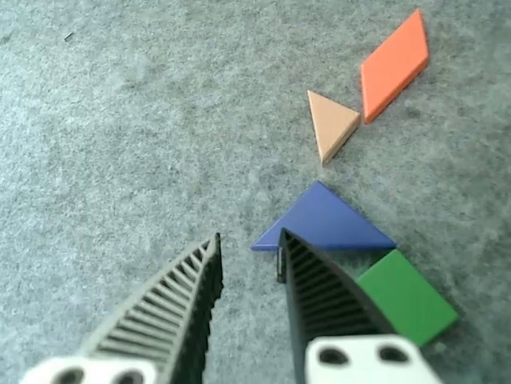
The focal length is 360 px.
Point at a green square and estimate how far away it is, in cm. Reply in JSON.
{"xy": [419, 314], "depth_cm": 14.1}
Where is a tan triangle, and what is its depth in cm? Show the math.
Location: (336, 122)
Edges: (314, 127), (359, 119)
Span in pixels = sqrt((359 - 314)^2 + (127 - 119)^2) = 46 px
Actual span: about 2.2 cm
Distance from the camera = focal length * actual span / span in pixels = 360 * 2.2 / 46 = 17.2 cm
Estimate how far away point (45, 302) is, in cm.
19.6
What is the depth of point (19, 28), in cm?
28.2
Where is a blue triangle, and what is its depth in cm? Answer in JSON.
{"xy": [320, 218], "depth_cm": 16.6}
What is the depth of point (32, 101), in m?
0.251
